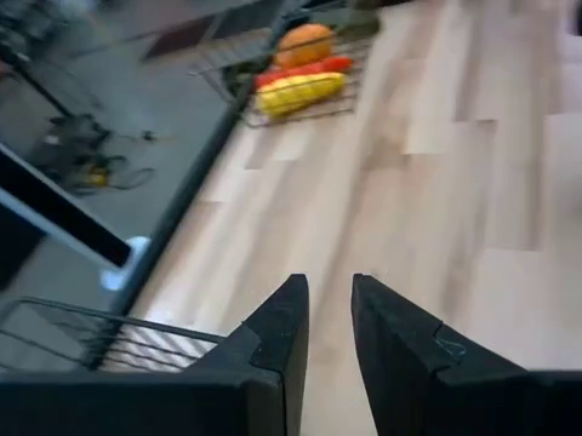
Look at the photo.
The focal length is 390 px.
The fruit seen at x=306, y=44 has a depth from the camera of 0.561 metres.
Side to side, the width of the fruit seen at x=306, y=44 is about 0.053 metres.
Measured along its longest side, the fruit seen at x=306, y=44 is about 0.083 metres.
